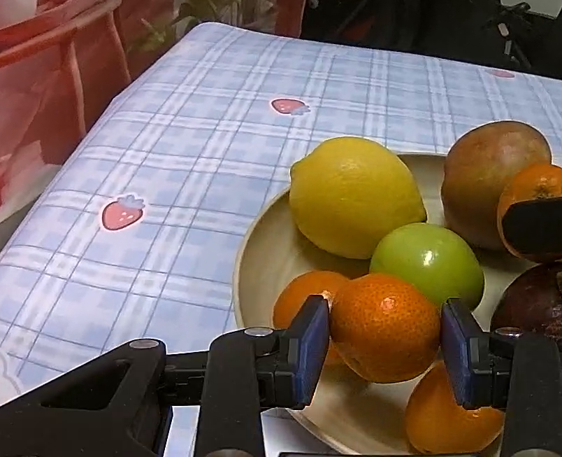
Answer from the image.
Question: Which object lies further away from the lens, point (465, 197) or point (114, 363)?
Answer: Point (465, 197)

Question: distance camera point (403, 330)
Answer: 13.7 cm

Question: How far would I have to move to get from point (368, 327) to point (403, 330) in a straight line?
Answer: 0.9 cm

